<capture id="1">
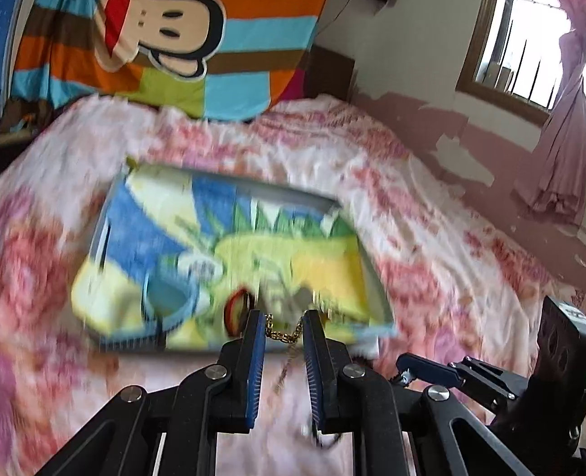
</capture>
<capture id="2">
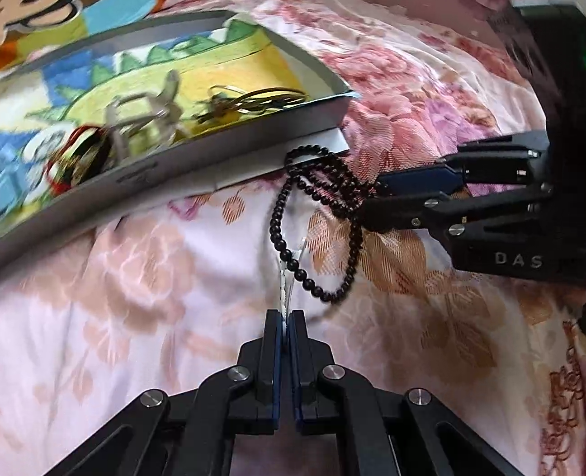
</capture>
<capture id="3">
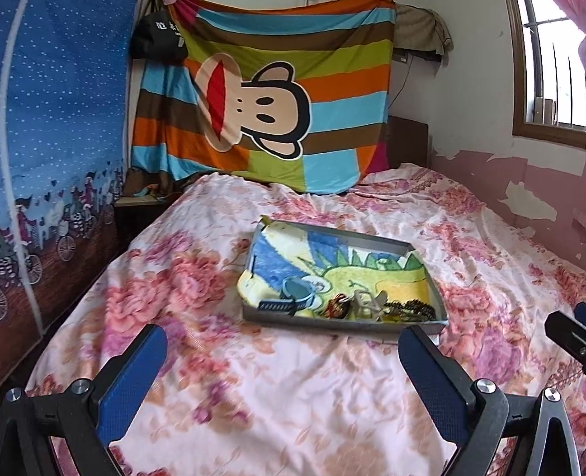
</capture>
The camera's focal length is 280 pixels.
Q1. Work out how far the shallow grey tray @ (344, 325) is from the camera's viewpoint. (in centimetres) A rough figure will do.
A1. 40cm

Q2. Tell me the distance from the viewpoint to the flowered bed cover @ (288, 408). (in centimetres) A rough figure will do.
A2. 28cm

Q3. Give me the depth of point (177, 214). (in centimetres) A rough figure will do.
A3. 67cm

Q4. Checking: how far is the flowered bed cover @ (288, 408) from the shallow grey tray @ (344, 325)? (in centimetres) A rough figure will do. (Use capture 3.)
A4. 16cm

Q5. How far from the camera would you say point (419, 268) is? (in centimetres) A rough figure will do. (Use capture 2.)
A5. 14cm

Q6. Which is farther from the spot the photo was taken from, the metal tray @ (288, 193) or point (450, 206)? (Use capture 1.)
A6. point (450, 206)

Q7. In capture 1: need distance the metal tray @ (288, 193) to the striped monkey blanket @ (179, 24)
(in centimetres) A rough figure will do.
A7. 122cm

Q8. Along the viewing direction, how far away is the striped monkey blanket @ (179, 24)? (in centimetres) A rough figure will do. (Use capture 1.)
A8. 97cm

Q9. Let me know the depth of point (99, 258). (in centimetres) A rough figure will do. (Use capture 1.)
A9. 23cm

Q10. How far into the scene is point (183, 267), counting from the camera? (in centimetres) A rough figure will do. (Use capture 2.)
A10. 13cm

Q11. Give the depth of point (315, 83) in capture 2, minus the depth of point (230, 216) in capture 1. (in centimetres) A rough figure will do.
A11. -16cm

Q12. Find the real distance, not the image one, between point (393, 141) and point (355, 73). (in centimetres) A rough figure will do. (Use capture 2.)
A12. 13cm

